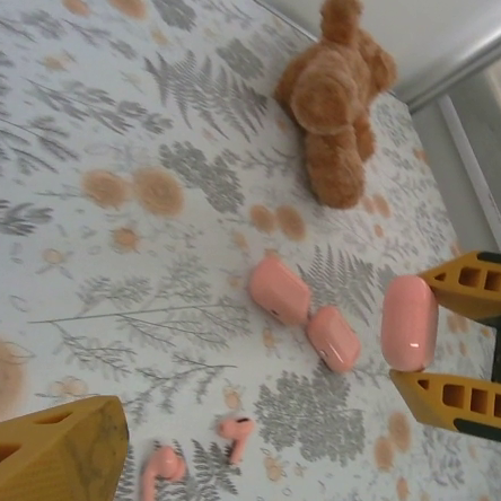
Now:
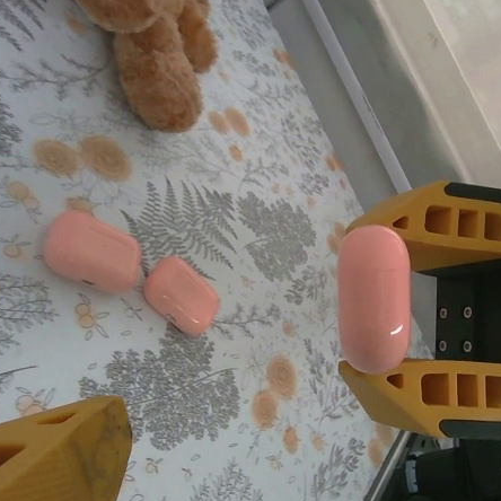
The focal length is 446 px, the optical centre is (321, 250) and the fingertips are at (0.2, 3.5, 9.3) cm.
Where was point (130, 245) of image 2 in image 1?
[303, 290]
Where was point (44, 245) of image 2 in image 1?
[250, 280]
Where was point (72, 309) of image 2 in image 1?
[261, 331]
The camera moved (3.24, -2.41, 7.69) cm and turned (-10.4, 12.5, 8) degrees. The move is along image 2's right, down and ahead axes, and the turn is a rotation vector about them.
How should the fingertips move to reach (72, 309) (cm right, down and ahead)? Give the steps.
Same point in image 1: (261, 331)
Lens distortion: small
Without the rotation = (261, 331) rotated by (10.4, -12.5, -8) degrees = (166, 266)
Disparity in x = 166 - 72 = 94 px
Pixels from centre = 166 - 321 = -155 px
Depth = (focal length · move right - pixels from centre · move ahead) / disparity = (446 · 3.24 - (-155) · 7.69) / 94 = (1445.04 - (-1191.95)) / 94 = 2636.99 / 94 = 28.1 cm
Right of the camera = (x - centre x) · depth / focal length = (72 - 321) · 28.1 / 446 = -15.7 cm
Down from the camera = (y - centre y) · depth / focal length = (309 - 250) · 28.1 / 446 = 3.7 cm
From the fingertips = (right, down, depth) - fingertips = (-15.7, 3.7, 28.1) - (0.2, 3.5, 9.3) = (-15.9, 0.2, 18.8) cm
Between the fingers? no
